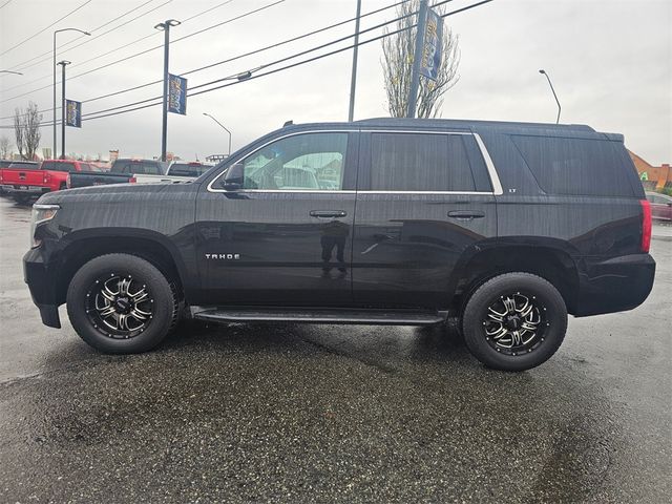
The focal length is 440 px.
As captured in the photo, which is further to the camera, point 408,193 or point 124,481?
point 408,193

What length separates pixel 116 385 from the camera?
119 inches

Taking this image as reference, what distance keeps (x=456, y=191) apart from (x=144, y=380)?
2.70 metres

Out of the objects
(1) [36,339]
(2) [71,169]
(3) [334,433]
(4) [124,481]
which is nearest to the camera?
(4) [124,481]

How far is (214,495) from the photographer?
2002mm

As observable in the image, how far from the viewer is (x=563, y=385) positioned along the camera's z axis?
11.0 feet

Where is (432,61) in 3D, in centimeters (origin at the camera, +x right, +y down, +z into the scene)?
(226, -448, 1038)

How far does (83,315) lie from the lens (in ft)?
11.5

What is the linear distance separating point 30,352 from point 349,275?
2.66 m

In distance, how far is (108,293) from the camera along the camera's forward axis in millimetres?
3521

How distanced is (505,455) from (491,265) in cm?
155

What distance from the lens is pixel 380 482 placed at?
212cm

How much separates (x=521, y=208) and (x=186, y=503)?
9.58ft

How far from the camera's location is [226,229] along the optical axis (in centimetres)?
343

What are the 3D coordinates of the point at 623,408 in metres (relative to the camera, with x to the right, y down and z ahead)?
(1.97, 1.07, 3.02)

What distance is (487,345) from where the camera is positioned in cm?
348

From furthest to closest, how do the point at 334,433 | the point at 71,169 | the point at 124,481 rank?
the point at 71,169, the point at 334,433, the point at 124,481

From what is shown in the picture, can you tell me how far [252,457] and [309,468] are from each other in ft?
1.02

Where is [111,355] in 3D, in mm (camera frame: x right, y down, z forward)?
(-1809, 835, 3559)

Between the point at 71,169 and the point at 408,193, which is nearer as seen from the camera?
the point at 408,193

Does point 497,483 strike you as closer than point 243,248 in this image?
Yes

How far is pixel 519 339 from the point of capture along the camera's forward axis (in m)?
3.52

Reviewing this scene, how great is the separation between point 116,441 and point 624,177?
396 cm
